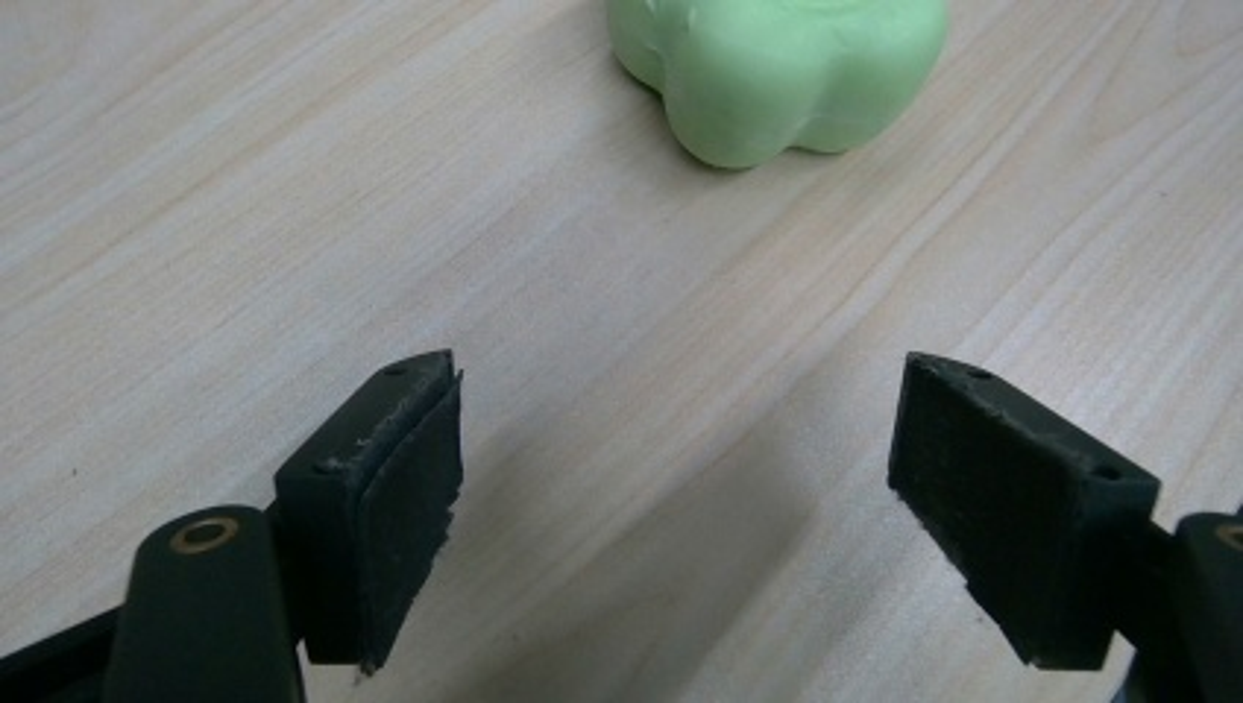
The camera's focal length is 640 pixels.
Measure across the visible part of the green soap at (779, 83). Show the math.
Actual size ≈ 5.4 cm
Edge pixels: (646, 83), (921, 83)
Size in the image = 921 - 646 = 275 px
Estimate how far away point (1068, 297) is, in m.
0.136
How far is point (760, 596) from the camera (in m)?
0.116
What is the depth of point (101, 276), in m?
0.123
